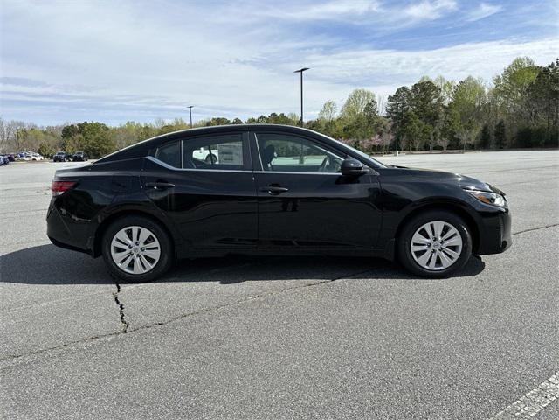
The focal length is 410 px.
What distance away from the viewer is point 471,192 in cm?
424

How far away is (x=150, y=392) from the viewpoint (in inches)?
97.0

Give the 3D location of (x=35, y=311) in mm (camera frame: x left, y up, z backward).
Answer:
(2199, -909, -3664)

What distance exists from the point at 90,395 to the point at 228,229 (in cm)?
212

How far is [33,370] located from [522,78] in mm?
85739

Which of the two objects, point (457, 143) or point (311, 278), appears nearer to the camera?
point (311, 278)

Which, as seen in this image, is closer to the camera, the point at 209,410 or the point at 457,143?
the point at 209,410

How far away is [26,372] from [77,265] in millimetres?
2447

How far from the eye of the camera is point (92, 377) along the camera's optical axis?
2.63 meters

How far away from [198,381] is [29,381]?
108 cm

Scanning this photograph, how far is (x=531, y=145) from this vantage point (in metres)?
65.1

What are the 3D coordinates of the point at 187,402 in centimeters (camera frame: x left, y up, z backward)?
(53, -112, -236)

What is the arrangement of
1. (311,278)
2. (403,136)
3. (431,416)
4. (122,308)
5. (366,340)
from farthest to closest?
(403,136)
(311,278)
(122,308)
(366,340)
(431,416)

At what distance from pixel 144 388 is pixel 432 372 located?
1.82 metres

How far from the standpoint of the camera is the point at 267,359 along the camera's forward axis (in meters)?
2.80

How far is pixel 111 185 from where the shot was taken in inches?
168

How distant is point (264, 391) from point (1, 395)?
5.20 ft

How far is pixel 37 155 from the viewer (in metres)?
75.4

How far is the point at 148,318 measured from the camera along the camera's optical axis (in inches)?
137

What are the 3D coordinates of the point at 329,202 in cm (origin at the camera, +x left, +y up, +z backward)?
(-52, 8, -418)

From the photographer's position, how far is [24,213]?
9141mm

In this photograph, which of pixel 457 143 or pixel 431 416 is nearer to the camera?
pixel 431 416

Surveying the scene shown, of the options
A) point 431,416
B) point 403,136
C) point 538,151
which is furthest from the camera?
point 403,136
